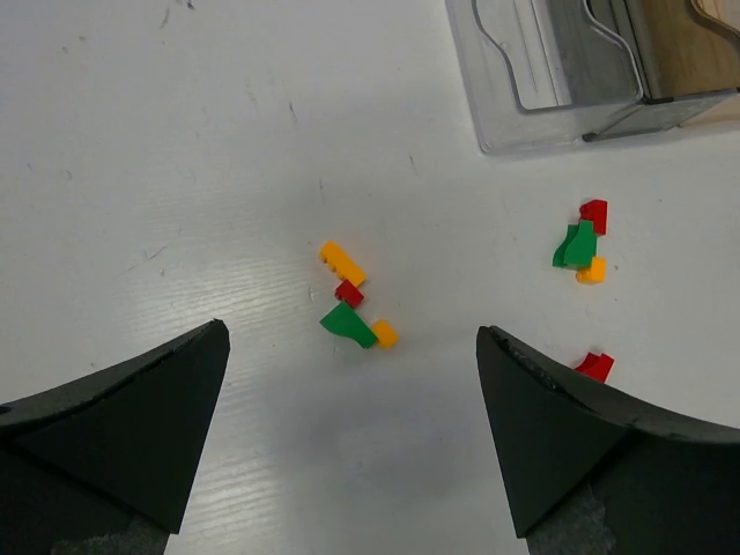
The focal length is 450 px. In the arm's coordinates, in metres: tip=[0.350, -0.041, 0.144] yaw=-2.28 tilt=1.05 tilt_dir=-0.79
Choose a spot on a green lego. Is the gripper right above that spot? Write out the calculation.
Green lego: pixel (342, 323)
Spot straight below the gripper: (330, 343)
Error right in the picture ≈ 0.006 m
Error up in the picture ≈ 0.012 m
Picture right, in the arm's axes = (cos(yaw), sin(yaw)) = (cos(-2.28), sin(-2.28)) = (-0.651, -0.759)
Picture up, in the arm's axes = (-sin(yaw), cos(yaw)) = (0.759, -0.651)
Move = error right × picture right + error up × picture up = 0.006 × (-0.651, -0.759) + 0.012 × (0.759, -0.651) = (0.005, -0.012) m
Goal = tip + move = (0.350, -0.041) + (0.005, -0.012) = (0.355, -0.053) m
Distance to move = √(0.005² + (-0.012)²) = 0.013 m
Lined up (within 0.02 m)? 0.013 < 0.02, so yes
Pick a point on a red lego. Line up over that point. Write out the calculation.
Red lego: pixel (594, 211)
Spot straight below the gripper: (330, 343)
Error right in the picture ≈ 0.176 m
Error up in the picture ≈ 0.092 m
Picture right, in the arm's axes = (cos(yaw), sin(yaw)) = (cos(-2.28), sin(-2.28)) = (-0.651, -0.759)
Picture up, in the arm's axes = (-sin(yaw), cos(yaw)) = (0.759, -0.651)
Move = error right × picture right + error up × picture up = 0.176 × (-0.651, -0.759) + 0.092 × (0.759, -0.651) = (-0.045, -0.193) m
Goal = tip + move = (0.350, -0.041) + (-0.045, -0.193) = (0.305, -0.234) m
Distance to move = √((-0.045)² + (-0.193)²) = 0.198 m
Lined up already (within 0.02 m)? 0.198 ≥ 0.02, so no
